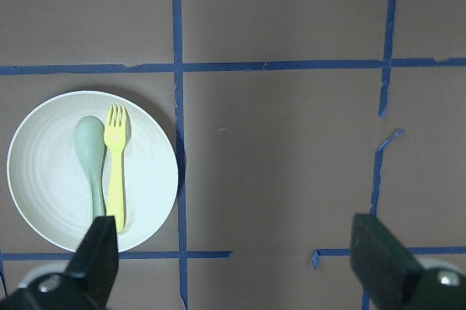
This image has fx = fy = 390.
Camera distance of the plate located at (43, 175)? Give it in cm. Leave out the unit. 47.4
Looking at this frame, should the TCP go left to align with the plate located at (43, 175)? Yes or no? Yes.
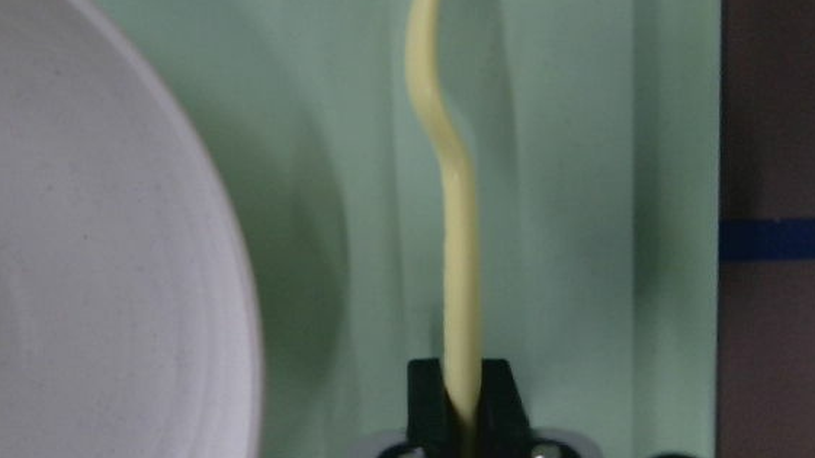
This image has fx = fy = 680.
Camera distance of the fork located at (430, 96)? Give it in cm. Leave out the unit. 15.1
